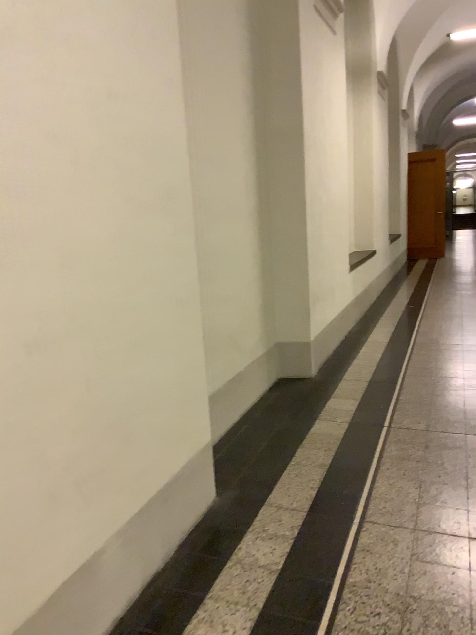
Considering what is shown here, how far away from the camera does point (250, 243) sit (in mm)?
3604

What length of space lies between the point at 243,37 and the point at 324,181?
1389 mm

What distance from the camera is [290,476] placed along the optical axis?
8.54 ft

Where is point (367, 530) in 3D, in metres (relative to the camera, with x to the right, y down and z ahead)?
(0.52, 0.89, 2.12)

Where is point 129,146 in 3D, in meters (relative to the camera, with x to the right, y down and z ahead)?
(-0.37, -0.55, 1.78)

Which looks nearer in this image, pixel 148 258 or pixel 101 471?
pixel 101 471

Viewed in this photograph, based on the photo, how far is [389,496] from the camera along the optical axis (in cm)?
236

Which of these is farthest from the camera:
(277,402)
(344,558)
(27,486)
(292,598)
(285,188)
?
(285,188)

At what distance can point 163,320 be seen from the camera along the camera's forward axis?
2023 millimetres

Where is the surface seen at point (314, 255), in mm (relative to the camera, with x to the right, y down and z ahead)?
(617, -436, 4168)

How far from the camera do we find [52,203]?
1.43 metres

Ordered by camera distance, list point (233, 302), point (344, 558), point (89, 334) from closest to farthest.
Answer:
point (89, 334) < point (344, 558) < point (233, 302)

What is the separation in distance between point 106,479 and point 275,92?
304cm

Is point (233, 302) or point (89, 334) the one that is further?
point (233, 302)

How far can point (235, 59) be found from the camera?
3.28 m

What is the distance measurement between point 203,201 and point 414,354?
2.46 metres

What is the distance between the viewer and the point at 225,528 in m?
2.20

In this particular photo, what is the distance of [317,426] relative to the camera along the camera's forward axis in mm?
3170

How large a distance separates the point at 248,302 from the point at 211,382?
767 mm

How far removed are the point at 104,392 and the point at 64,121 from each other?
0.82 meters

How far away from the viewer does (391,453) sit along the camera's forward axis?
275 cm

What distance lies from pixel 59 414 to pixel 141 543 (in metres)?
0.69

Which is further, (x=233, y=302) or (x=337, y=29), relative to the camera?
(x=337, y=29)
